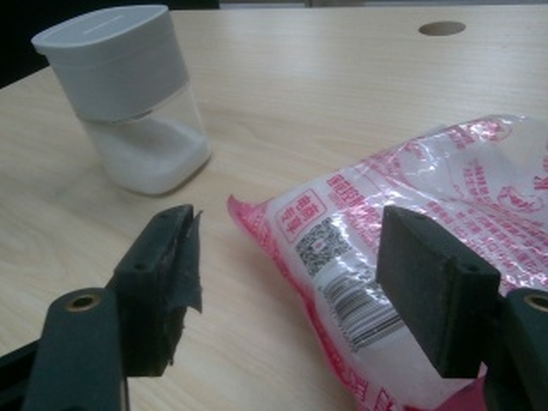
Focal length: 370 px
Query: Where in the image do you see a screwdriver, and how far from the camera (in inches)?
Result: I can't find the screwdriver in this picture.
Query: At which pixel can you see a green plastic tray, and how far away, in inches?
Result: This image doesn't seem to have a green plastic tray in it.
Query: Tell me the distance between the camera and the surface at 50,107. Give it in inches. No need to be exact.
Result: Approximately 18in.
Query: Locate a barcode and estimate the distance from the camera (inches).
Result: 357,300, 5in
